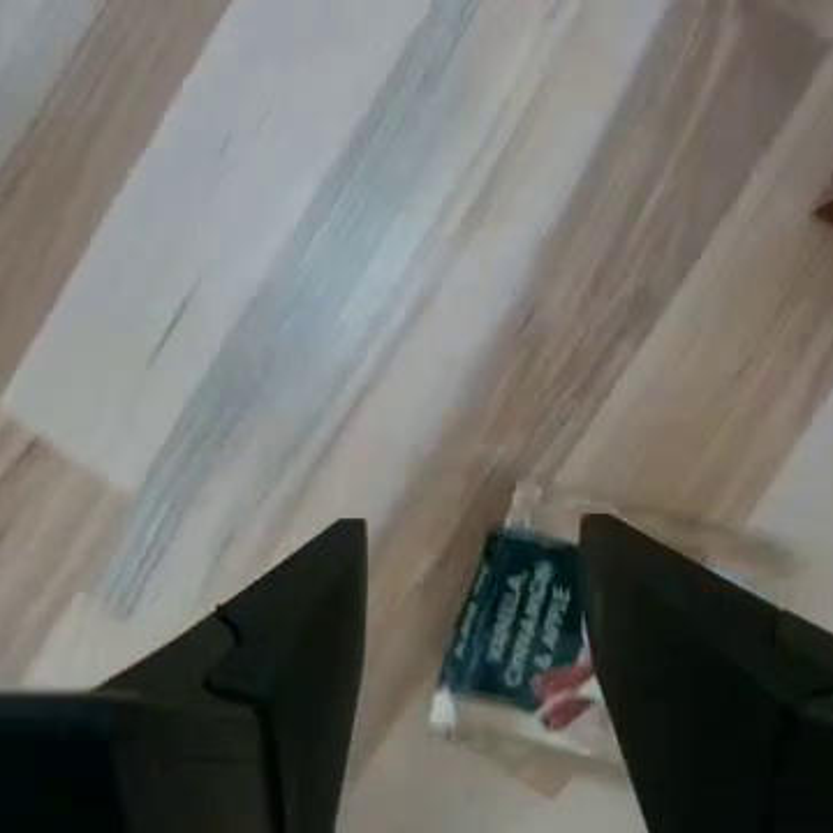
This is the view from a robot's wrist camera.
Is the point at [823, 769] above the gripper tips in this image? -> no
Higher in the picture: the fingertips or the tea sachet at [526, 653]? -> the fingertips
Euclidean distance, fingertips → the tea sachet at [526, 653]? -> 8.1cm
